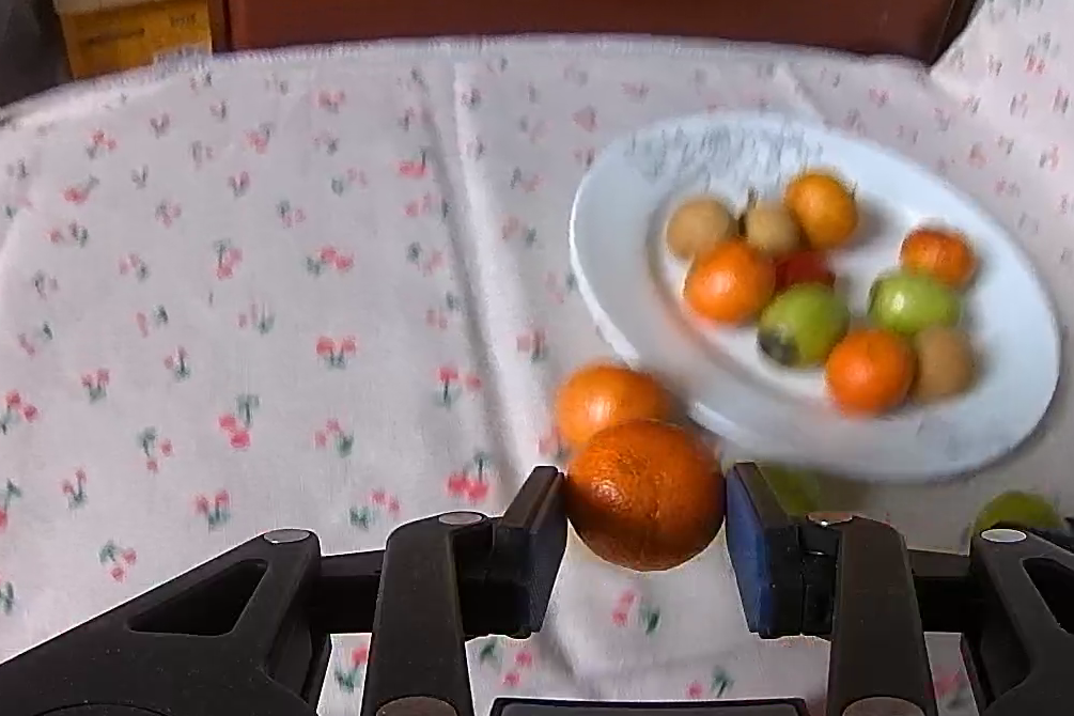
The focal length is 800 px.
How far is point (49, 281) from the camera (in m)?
0.238
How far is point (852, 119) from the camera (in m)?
0.425
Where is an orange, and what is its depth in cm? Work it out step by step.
Location: (641, 486)
Endpoints: (644, 420), (644, 570)
Span in pixels = 570 - 420 = 150 px
Actual span: about 2.9 cm
Depth = focal length * actual span / span in pixels = 800 * 2.9 / 150 = 15.5 cm
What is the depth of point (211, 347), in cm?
23.8
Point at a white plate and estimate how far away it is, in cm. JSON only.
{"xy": [778, 414], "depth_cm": 25.0}
